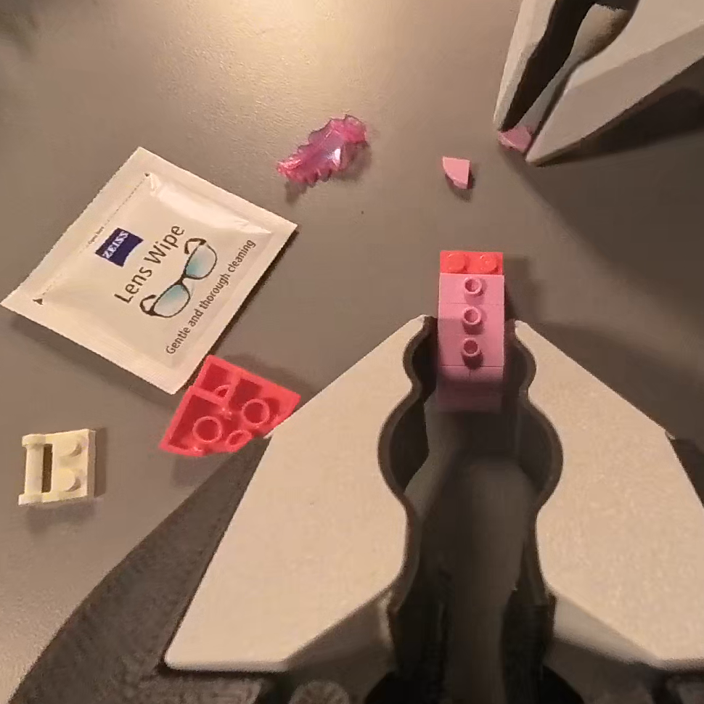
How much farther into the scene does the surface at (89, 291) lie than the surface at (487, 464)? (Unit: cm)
The surface at (89, 291) is 2.8 centimetres farther back.

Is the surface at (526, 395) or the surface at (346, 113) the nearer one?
Pretty sure it's the surface at (526, 395).

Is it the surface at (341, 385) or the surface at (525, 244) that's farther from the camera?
The surface at (525, 244) is the farther one.

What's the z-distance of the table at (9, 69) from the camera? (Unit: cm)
Roughly 19.8 centimetres.

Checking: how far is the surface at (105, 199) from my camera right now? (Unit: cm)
That's 17.8 centimetres.

